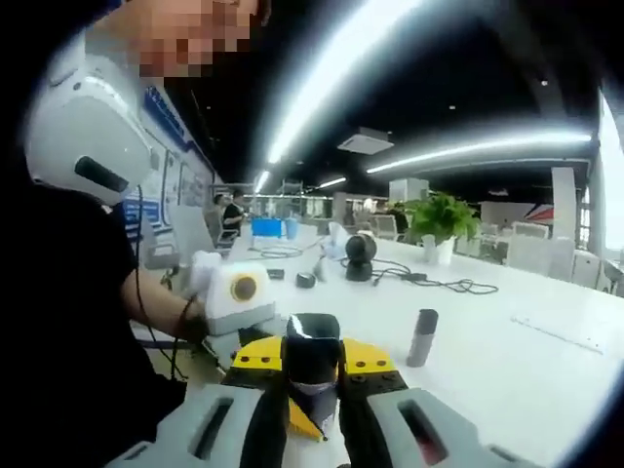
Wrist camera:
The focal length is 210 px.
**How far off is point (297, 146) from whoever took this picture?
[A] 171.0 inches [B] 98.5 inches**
[A] 171.0 inches

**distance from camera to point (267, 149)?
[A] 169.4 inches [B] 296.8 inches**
[A] 169.4 inches

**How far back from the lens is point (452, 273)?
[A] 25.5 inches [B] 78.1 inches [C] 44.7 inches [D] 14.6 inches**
[A] 25.5 inches

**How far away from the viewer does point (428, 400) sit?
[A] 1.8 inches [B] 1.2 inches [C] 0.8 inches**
[A] 1.8 inches

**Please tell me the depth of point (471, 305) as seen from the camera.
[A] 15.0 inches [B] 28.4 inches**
[A] 15.0 inches

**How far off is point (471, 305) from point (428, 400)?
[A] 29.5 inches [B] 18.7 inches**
[B] 18.7 inches

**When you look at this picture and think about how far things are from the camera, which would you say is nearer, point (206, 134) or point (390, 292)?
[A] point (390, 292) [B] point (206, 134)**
[A] point (390, 292)

